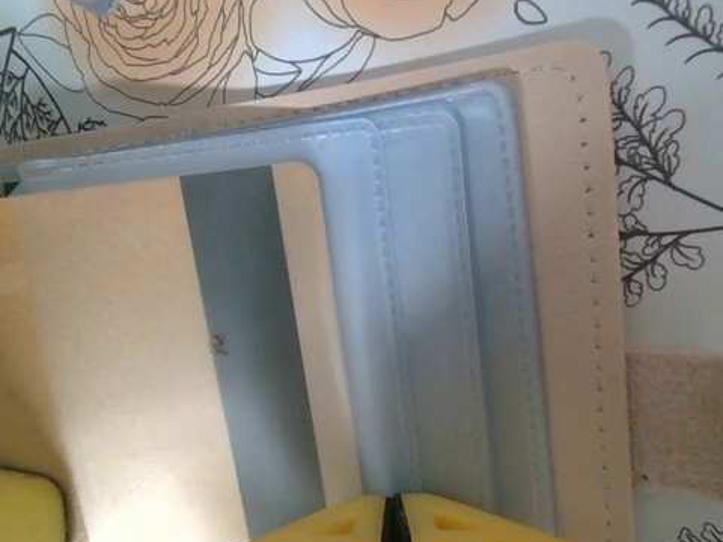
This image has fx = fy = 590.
What is the distance between the camera and the spot at pixel 112,321?
=> 89 millimetres.
Depth to the spot at pixel 511,253, please.
=> 76 millimetres.
What's the depth of the spot at pixel 651,425 in this frame?
=> 77 millimetres.
which is nearer, the spot at pixel 77,125 or the spot at pixel 535,523
=> The spot at pixel 535,523.
What's the distance from my viewpoint to the spot at pixel 521,232?
=> 75 millimetres.
What's the depth of the spot at pixel 717,92 in this frame?
=> 71 millimetres.
